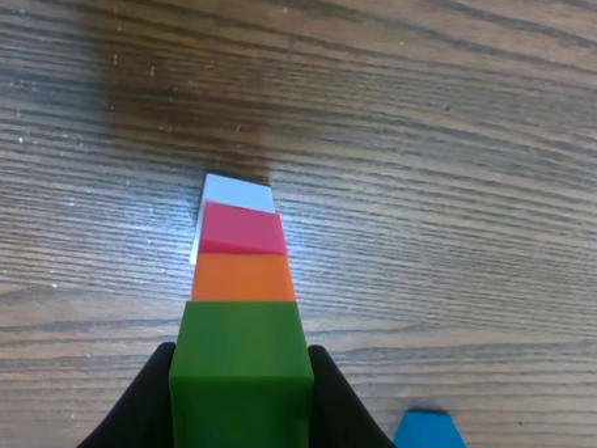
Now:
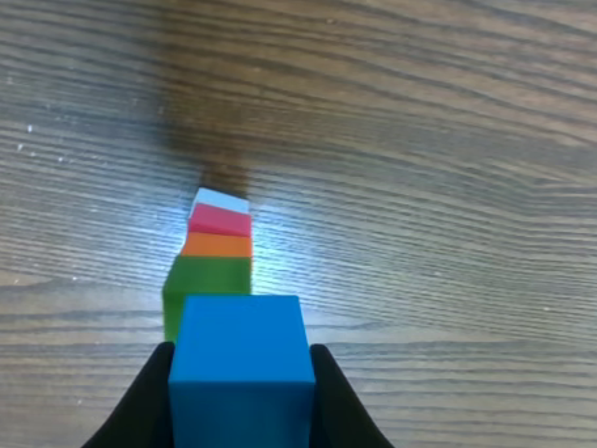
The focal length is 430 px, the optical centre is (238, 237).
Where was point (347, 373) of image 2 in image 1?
[381, 379]
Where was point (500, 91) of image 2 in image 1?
out of view
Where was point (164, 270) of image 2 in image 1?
[165, 273]
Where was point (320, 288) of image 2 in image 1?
[356, 290]
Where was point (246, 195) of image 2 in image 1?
[268, 182]
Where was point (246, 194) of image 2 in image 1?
[268, 180]
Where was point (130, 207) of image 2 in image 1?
[117, 199]
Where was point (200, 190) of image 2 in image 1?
[209, 177]
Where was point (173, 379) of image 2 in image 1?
on the gripper
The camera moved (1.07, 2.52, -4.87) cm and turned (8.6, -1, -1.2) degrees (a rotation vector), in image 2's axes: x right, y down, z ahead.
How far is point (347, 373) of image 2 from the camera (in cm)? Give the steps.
Match in image 1: (381, 379)
Lens distortion: small
Corrected for the turn = (381, 379) rotated by (-8.6, 1, 1.2) degrees = (395, 459)
Disparity in y = 459 - 373 = 86 px
Pixels from centre = 459 - 237 = 222 px
Depth = (focal length * move down - pixels from centre * move ahead) / disparity = (430 * 2.52 - 222 * (-4.87)) / 86 = (1083.6 - (-1081.14)) / 86 = 2164.74 / 86 = 25.2 cm
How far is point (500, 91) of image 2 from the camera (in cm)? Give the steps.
Match in image 1: out of view, so can't triangulate
Estimated depth ≈ 20.4 cm
